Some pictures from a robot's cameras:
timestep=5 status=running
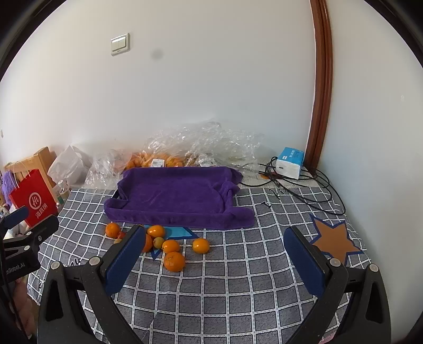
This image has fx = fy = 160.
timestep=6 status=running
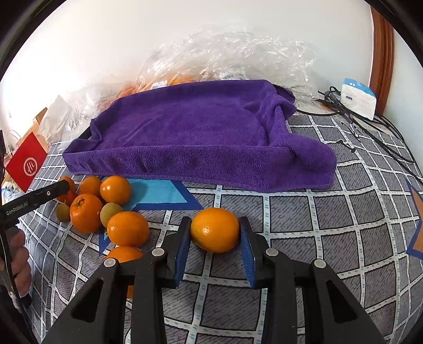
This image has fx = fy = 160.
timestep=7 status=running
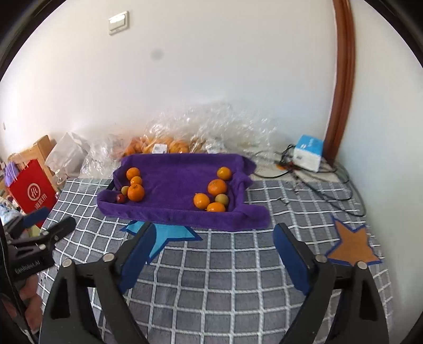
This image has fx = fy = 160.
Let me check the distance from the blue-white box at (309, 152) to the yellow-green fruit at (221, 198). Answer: 12.0 inches
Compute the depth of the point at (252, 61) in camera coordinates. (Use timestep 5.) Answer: 18.7 inches
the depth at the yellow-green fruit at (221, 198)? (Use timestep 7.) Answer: 13.0 inches
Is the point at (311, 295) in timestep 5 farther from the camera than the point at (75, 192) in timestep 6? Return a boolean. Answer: True
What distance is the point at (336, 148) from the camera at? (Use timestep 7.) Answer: 19.9 inches
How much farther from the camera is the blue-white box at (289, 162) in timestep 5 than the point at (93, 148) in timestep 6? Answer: 11.1 inches
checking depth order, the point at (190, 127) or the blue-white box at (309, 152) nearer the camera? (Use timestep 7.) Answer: The blue-white box at (309, 152)
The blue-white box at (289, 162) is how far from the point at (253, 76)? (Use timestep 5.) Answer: 13.5 inches
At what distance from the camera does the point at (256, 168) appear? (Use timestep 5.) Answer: 22.1 inches
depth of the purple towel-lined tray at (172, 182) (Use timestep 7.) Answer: 16.0 inches
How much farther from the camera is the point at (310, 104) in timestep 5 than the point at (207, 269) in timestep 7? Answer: 12.1 inches
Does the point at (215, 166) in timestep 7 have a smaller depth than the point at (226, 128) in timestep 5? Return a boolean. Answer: True
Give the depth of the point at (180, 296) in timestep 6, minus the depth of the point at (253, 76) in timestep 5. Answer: -16.4 inches
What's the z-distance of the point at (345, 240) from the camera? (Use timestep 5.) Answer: 11.5 inches
